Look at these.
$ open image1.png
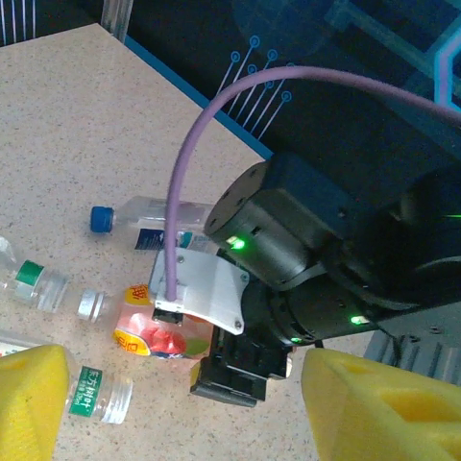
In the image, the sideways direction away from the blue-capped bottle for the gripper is right.
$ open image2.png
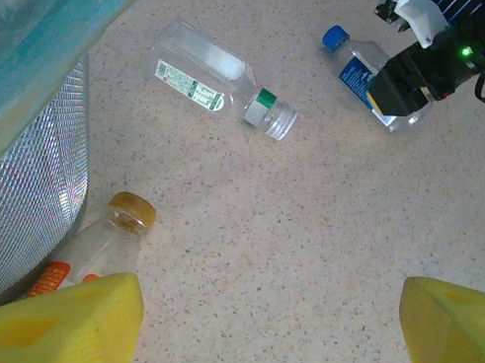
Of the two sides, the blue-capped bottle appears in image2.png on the right.
